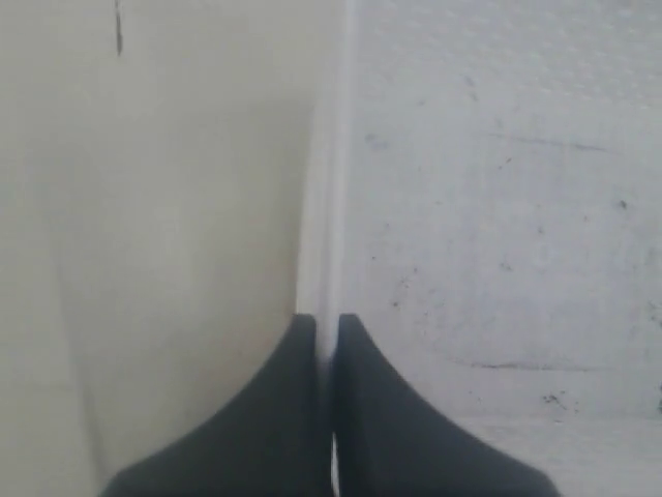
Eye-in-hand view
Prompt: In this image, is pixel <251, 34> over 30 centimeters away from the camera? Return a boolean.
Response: false

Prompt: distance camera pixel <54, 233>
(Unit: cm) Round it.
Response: 20 centimeters

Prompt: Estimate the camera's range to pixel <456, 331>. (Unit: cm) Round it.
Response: 21 centimeters

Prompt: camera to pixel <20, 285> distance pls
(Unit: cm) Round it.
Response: 19 centimeters

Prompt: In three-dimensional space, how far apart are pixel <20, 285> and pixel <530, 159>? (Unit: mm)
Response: 210 millimeters

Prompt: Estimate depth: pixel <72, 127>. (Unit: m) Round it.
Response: 0.20 meters

